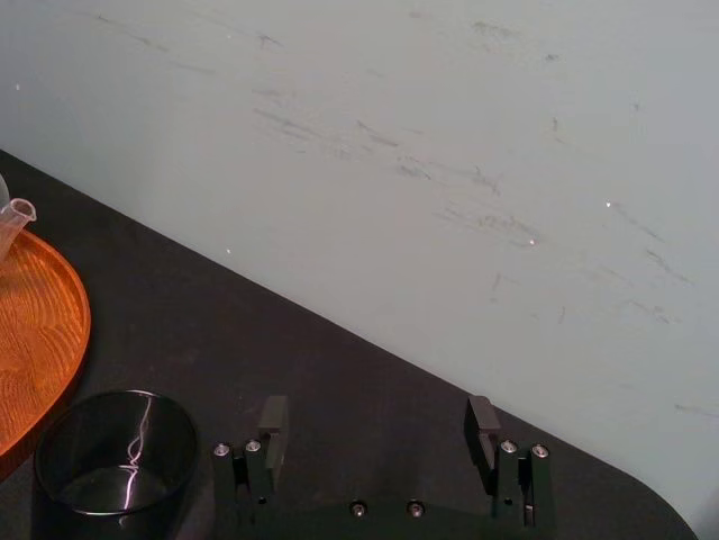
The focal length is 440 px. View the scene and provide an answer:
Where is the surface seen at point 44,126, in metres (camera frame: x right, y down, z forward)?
(-0.352, -0.167, 0.486)

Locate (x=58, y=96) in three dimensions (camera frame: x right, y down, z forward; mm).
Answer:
(-322, -192, 466)

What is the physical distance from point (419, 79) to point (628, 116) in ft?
0.521

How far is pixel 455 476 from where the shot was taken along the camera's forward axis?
1.074 ft

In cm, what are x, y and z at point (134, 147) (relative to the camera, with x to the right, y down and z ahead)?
(-23.7, -13.4, 45.7)

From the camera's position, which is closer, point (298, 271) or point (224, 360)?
point (224, 360)

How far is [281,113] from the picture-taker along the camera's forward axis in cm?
39.9

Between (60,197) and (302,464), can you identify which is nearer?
(302,464)

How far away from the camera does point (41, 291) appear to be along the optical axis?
0.333 metres

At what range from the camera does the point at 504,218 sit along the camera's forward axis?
375mm

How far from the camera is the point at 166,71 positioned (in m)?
0.418

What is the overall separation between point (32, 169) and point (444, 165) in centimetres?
46.4

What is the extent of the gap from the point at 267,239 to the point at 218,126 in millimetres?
116

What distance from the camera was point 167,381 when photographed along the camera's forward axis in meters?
0.307

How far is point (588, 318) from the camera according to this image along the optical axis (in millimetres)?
385

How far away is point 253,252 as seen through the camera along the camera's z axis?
1.497ft

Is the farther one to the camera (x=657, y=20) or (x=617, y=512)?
(x=617, y=512)

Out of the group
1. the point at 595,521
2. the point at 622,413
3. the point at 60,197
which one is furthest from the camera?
the point at 60,197

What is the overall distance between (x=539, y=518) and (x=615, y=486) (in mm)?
328

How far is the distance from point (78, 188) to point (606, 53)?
0.533 metres

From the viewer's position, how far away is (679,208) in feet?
1.096

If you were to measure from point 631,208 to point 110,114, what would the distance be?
0.497 meters

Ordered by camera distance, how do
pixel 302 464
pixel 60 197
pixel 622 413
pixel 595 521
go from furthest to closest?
pixel 60 197, pixel 622 413, pixel 595 521, pixel 302 464
